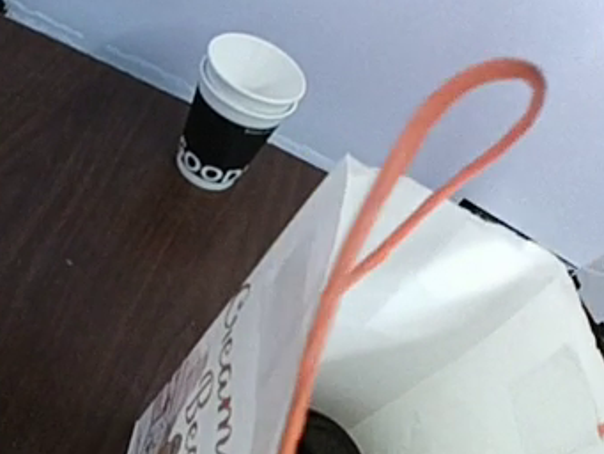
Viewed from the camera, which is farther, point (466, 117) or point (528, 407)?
point (466, 117)

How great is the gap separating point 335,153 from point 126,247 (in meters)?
0.323

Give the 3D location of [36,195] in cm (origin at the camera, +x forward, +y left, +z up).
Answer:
(45.2, 21.6, 2.4)

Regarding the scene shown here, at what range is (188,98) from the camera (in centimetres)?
65.2

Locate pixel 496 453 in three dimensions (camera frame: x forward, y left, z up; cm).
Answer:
(23.4, -8.5, -9.5)

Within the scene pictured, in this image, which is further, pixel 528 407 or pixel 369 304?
pixel 369 304

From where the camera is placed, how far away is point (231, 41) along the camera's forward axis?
48.6 cm

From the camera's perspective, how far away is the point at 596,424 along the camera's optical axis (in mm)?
202

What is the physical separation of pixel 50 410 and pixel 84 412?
23mm

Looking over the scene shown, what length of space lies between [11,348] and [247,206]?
26.0 centimetres

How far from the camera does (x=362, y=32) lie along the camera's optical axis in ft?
1.968

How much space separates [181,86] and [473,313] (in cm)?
50.3

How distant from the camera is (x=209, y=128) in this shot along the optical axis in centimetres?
49.2

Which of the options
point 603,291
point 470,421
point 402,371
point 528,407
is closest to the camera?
point 528,407

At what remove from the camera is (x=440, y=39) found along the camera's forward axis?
59.1 cm

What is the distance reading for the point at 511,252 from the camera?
0.236 meters

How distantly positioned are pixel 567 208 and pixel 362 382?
0.518m

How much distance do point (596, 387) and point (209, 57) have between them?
36.8cm

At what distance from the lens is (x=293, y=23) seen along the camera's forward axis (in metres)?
0.604

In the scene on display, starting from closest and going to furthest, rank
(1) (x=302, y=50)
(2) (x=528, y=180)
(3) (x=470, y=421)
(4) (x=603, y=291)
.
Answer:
(3) (x=470, y=421)
(4) (x=603, y=291)
(1) (x=302, y=50)
(2) (x=528, y=180)

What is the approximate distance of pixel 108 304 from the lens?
42.7 centimetres

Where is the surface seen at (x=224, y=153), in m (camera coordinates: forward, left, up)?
(0.510, 0.067, 0.064)

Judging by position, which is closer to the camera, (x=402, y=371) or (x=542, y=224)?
(x=402, y=371)
